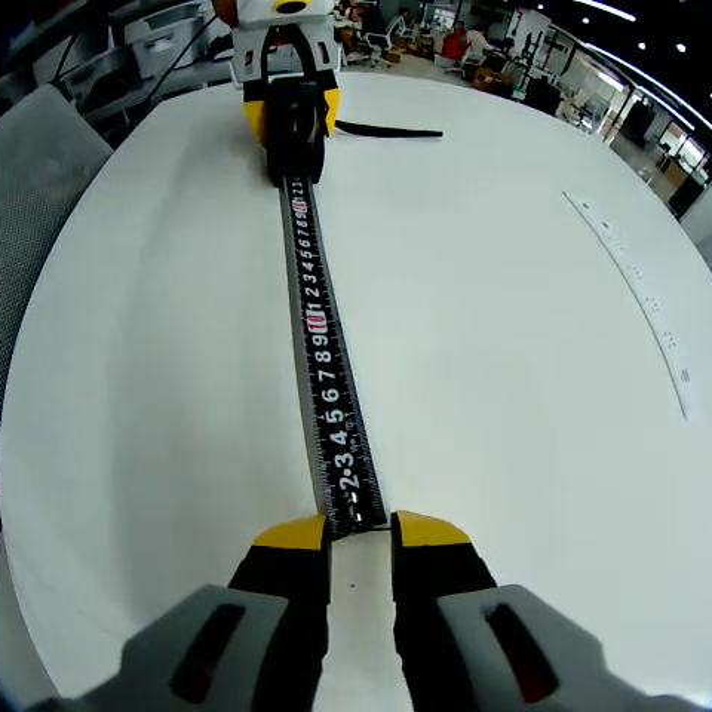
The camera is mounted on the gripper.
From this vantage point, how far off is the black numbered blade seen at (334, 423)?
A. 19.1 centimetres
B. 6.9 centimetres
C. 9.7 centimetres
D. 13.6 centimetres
D
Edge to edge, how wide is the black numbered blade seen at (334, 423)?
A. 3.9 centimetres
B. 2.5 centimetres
B
